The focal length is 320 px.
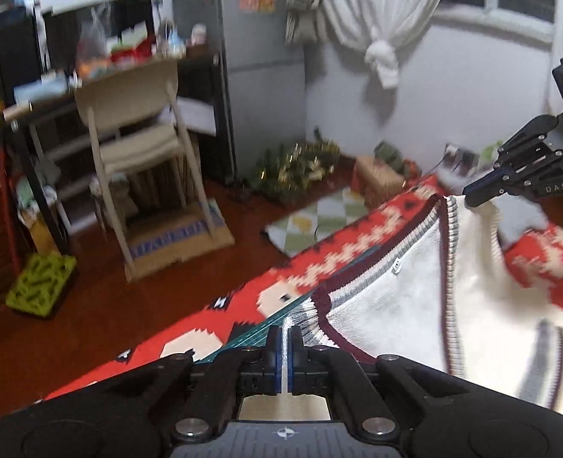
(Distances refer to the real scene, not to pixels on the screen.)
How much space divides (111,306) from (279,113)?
1257 millimetres

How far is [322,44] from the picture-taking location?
1.45 meters

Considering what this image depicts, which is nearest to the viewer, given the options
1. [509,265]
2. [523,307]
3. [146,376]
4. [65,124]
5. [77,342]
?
[146,376]

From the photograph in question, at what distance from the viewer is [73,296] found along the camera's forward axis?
3.508 feet

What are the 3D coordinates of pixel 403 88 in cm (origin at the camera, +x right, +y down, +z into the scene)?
(57.6, -68.3, 133.7)

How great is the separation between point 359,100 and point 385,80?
0.29 metres

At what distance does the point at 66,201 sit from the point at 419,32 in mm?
1877

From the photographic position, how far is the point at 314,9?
4.033ft

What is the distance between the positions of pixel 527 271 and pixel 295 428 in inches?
18.96

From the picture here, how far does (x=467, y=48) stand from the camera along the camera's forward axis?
1.01 m

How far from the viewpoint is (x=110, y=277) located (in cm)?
115.3

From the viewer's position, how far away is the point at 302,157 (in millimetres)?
1676

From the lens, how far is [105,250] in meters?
1.30

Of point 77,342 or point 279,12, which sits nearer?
point 77,342

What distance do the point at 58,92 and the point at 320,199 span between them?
1.27 meters

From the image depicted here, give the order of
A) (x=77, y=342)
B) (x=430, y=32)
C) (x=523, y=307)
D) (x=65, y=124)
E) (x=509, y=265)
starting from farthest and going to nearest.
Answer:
(x=65, y=124), (x=430, y=32), (x=77, y=342), (x=509, y=265), (x=523, y=307)

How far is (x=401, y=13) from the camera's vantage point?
1053 mm

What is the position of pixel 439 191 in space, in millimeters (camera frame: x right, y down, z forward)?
(307, -79, 563)

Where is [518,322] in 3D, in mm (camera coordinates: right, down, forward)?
(275, 101, 280)

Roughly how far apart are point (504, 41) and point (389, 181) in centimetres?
82.4

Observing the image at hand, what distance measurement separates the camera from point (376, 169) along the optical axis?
1.35 m

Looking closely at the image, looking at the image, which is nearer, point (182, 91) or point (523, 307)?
point (523, 307)

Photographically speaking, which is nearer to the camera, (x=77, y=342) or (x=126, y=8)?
(x=77, y=342)
